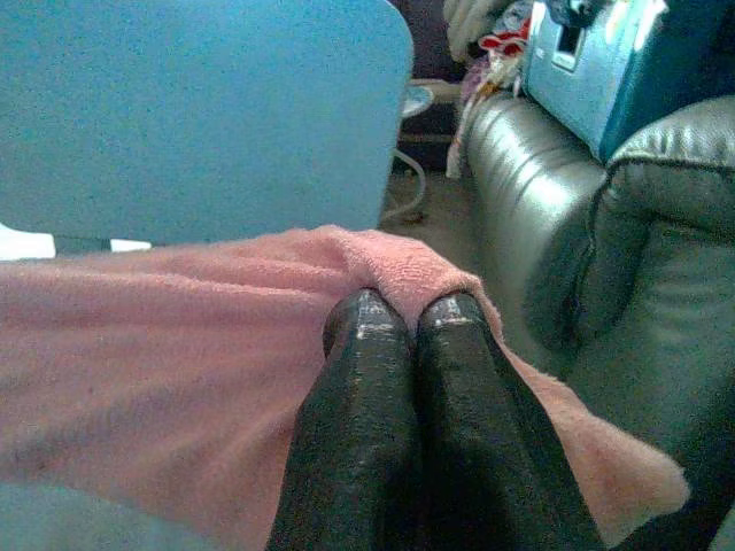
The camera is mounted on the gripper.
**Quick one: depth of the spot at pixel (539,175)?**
It's 64.7 cm away.

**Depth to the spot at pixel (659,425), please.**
It's roughly 38.7 cm from the lens.

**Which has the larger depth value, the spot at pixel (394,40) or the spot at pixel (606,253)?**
That would be the spot at pixel (606,253).

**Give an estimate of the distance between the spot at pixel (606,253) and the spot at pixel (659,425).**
roughly 15.7 cm

